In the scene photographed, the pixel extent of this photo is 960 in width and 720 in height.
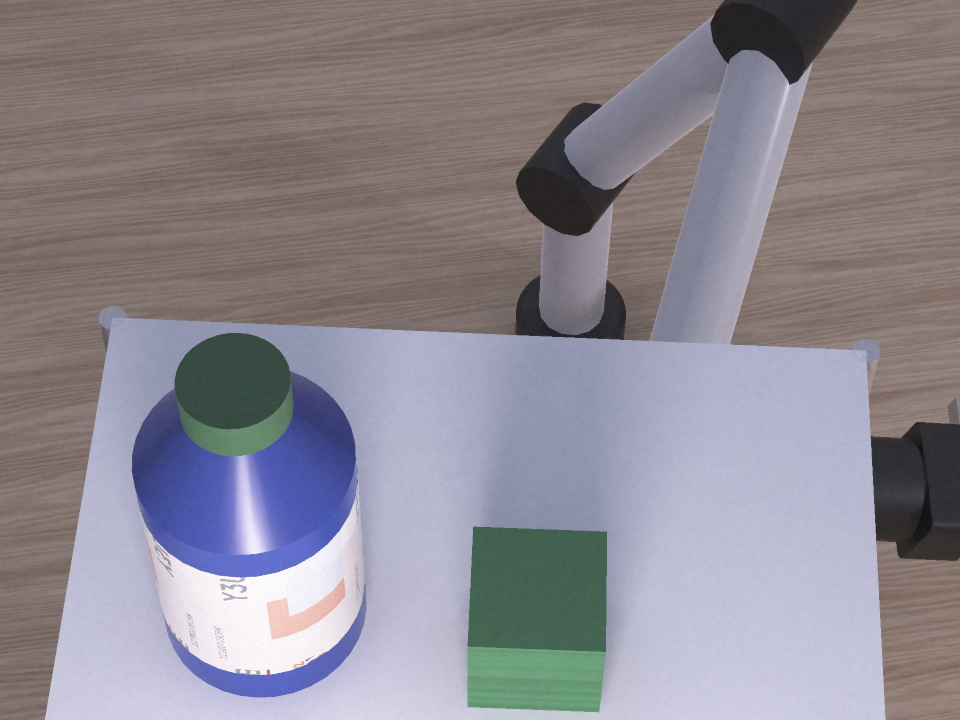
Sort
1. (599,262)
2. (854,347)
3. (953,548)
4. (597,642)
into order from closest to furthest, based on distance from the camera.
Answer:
(597,642) → (854,347) → (953,548) → (599,262)

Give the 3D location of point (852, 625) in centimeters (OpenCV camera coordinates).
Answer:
(11.2, 8.0, 70.5)

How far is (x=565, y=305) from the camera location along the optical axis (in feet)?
4.709

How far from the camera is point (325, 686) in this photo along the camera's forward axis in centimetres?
69.3

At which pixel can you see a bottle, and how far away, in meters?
(252, 519), 0.616 meters

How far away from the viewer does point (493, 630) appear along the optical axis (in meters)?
0.660

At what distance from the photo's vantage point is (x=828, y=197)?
1.567m

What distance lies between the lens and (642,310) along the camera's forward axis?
59.61 inches

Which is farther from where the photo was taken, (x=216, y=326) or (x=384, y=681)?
(x=216, y=326)

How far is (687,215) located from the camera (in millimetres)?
1187

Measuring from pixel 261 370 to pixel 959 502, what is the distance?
0.712m

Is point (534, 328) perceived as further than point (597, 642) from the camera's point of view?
Yes

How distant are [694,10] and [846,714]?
3.395 ft

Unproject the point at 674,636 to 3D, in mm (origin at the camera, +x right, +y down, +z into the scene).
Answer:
(58, 83, 702)

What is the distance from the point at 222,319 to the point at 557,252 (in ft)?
0.797

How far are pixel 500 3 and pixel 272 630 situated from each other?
1062mm

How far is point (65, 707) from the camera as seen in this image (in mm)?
688

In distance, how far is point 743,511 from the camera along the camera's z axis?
2.385ft
